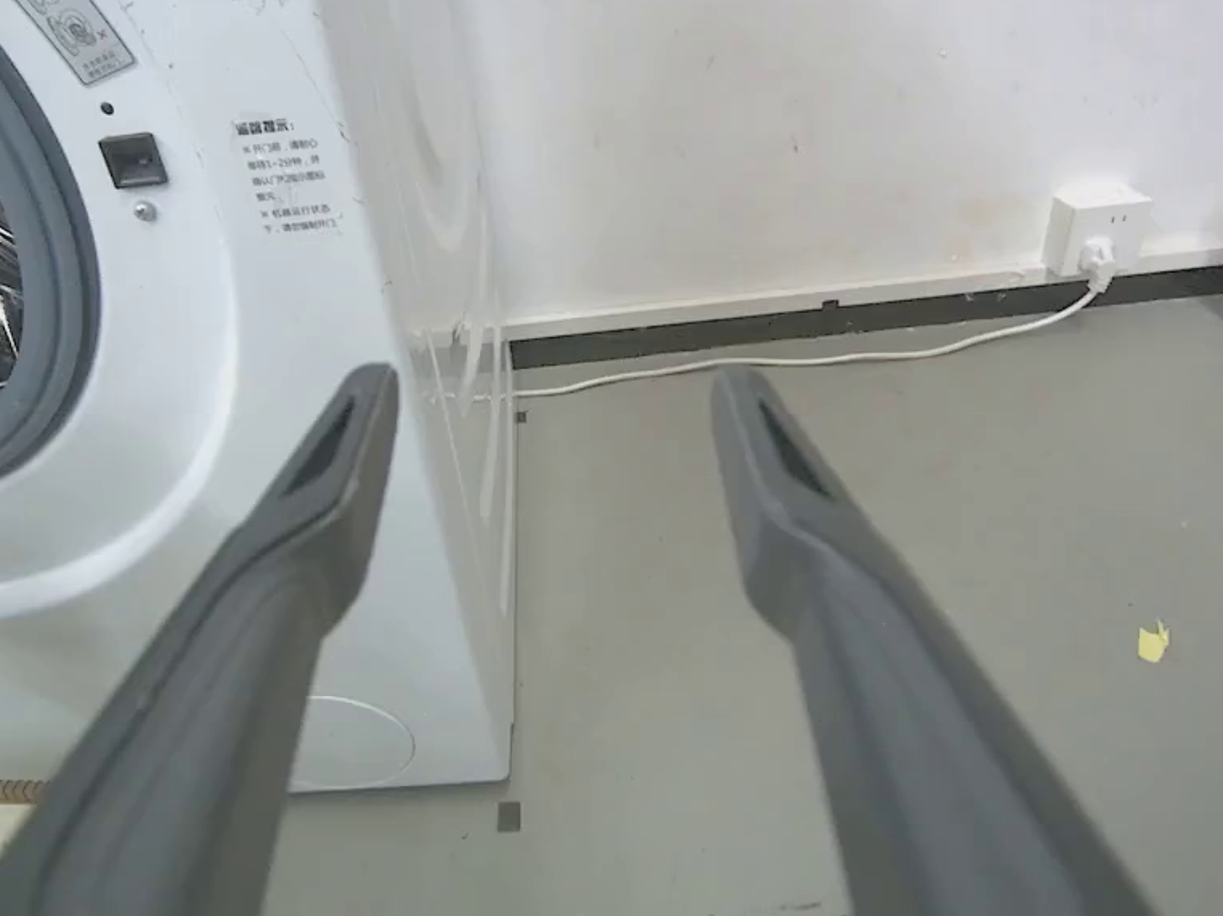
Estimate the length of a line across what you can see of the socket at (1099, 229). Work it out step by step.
True size ~ 10.8 cm
Opposite edges: (1048, 229), (1149, 229)
Apparent size = 1149 - 1048 = 101 px
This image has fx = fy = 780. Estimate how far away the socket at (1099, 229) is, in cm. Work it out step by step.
Distance from the camera = focal length * true size / apparent size = 780 * 10.8 / 101 = 83.4 cm
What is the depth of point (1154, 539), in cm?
66.2
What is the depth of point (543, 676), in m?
0.640
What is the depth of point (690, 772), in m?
0.559
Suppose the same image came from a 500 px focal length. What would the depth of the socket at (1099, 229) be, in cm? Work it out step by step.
Distance from the camera = focal length * true size / apparent size = 500 * 10.8 / 101 = 53.5 cm
